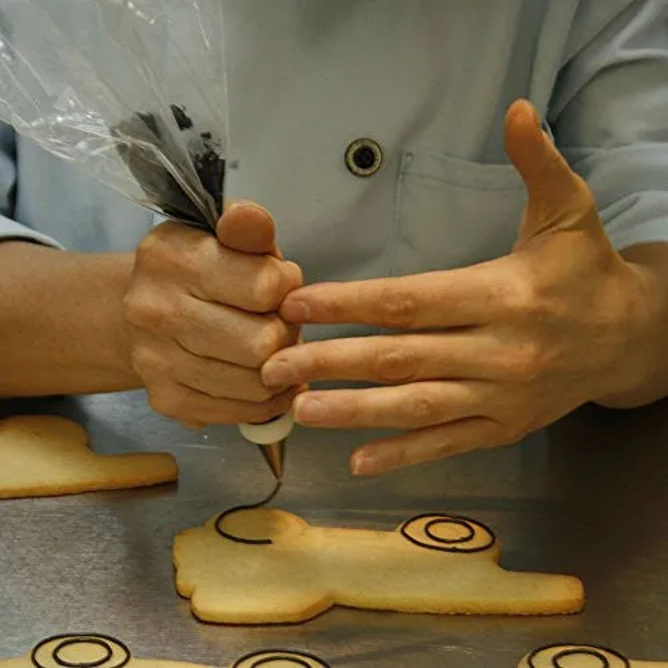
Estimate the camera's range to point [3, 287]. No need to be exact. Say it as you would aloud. nine hundred forty millimetres
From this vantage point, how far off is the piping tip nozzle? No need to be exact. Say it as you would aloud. eight hundred sixty-three millimetres
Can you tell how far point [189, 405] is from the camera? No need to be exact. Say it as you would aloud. eight hundred seventy-two millimetres
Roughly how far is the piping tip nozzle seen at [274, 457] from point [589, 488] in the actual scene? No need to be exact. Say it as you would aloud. one hundred sixty-two millimetres
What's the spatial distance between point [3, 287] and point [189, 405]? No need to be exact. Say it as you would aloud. one hundred thirty-four millimetres
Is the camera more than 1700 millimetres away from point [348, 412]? no
